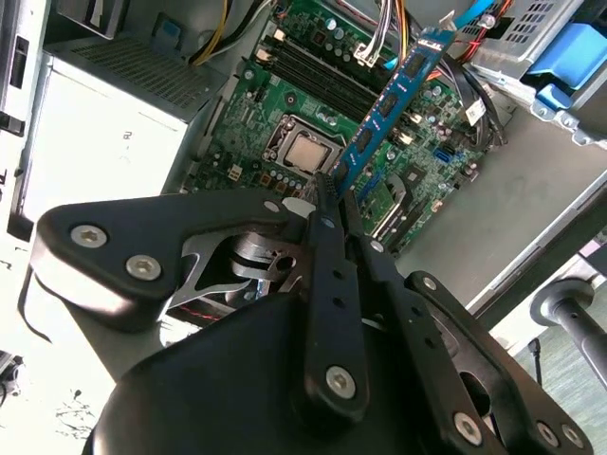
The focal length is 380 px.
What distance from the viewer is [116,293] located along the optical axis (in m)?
0.07

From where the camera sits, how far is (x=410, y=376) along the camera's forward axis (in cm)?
7.7

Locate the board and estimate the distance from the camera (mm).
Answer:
(284, 104), 352 mm

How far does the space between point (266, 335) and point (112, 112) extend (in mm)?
191

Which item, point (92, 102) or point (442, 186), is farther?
point (442, 186)

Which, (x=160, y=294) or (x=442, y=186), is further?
(x=442, y=186)

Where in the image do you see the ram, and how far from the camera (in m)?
(394, 95), 0.157 m

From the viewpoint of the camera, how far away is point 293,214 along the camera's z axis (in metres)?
0.13

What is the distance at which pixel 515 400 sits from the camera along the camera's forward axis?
0.284ft

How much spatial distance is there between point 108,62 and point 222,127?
13.8 cm

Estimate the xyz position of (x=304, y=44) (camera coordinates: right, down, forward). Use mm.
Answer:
(2, -155, 321)

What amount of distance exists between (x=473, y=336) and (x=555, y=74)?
0.591 ft

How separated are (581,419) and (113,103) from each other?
271.0 centimetres

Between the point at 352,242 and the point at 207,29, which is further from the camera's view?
the point at 207,29

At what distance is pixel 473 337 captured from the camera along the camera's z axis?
0.335ft

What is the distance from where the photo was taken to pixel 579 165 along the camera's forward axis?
10.78 inches

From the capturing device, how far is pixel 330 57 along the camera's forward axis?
0.32 metres

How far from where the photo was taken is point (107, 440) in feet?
0.16

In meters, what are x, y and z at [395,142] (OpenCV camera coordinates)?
(0.088, -0.077, 0.355)
